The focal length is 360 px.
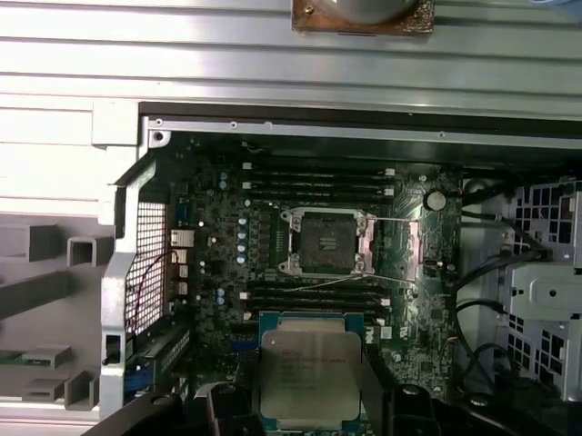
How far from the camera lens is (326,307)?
38.8 centimetres

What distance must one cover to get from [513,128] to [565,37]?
278 mm

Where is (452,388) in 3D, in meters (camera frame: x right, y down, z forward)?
(0.179, 0.183, 0.392)

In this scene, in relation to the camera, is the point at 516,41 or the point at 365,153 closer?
the point at 365,153

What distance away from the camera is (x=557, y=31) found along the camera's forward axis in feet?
1.327

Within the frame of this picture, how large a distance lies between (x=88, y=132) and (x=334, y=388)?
15.69 inches

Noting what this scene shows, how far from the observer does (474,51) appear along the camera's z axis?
1.330ft

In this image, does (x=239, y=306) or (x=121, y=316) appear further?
(x=239, y=306)

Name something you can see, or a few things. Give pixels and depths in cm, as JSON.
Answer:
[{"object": "cpu", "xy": [309, 372], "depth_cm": 15.1}]

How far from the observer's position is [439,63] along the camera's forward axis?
0.406 m

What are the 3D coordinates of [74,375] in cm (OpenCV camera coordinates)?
(-23.2, 16.6, 38.5)

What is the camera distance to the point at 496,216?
15.64 inches

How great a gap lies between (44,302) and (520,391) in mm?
474

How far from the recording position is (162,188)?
320 millimetres

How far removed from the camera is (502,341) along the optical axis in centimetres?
39.9

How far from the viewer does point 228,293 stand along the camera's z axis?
0.389 m

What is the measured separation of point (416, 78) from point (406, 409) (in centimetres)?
38.9
